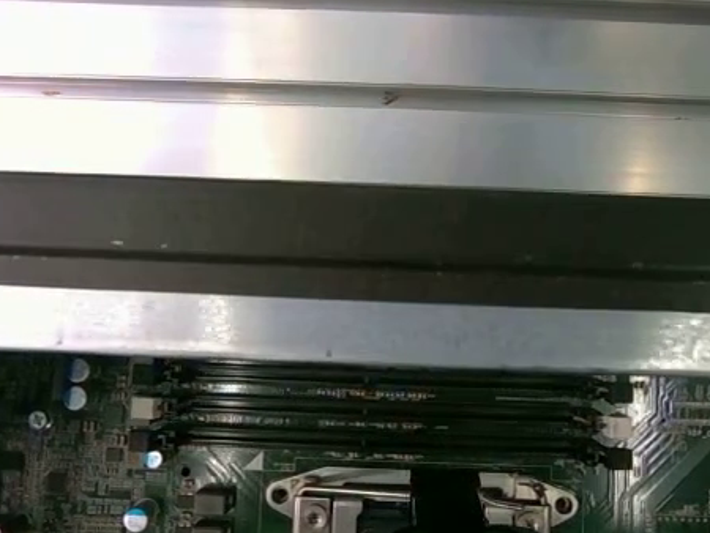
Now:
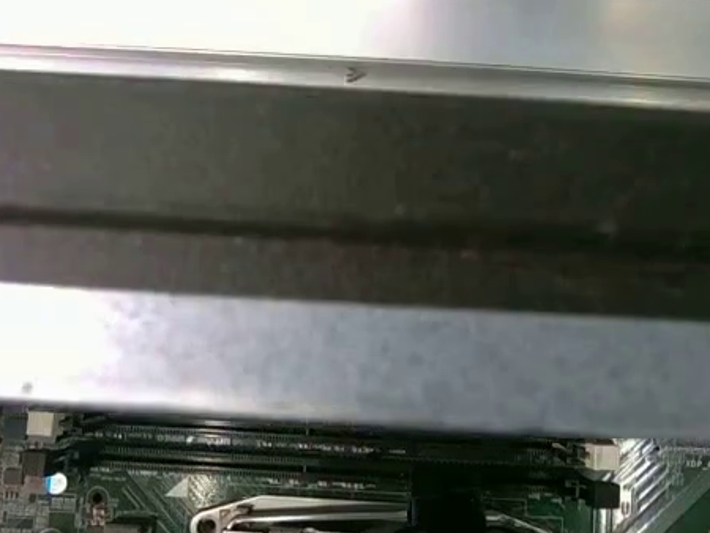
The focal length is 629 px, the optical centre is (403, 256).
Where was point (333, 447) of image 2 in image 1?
[386, 424]
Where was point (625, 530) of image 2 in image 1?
[636, 491]
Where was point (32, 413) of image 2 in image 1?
[135, 400]
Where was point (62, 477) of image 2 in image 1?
[157, 453]
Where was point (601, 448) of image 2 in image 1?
[616, 420]
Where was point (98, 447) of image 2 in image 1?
[185, 428]
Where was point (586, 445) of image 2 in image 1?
[603, 417]
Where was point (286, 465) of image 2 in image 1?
[346, 441]
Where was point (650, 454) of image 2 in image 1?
[658, 425]
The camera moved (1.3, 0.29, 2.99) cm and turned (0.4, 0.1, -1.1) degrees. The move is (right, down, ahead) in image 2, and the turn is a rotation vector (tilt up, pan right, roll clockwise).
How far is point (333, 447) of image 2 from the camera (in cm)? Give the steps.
Match in image 1: (386, 424)
Lens distortion: small
With the camera's turn undone = (386, 424) rotated by (-0.4, -0.1, 1.1) degrees = (382, 428)
Disparity in x = 382 - 333 = 49 px
Pixels from centre = 382 - 403 = -21 px
Depth = (focal length · move right - pixels from centre · move ahead) / disparity = (629 · 1.3 - (-21) · 2.99) / 49 = (817.7 - (-62.79)) / 49 = 880.49 / 49 = 18.0 cm
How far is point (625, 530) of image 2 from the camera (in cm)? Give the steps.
Match in image 1: (636, 491)
Lens distortion: small
With the camera's turn undone = (636, 491) rotated by (-0.4, -0.1, 1.1) degrees = (631, 500)
Disparity in y = 500 - 530 = -30 px
Pixels from centre = 500 - 256 = 244 px
Depth = (focal length · move down - pixels from centre · move ahead) / disparity = (629 · 0.29 - 244 · 2.99) / (-30) = (182.41 - 729.56) / (-30) = -547.15 / (-30) = 18.2 cm
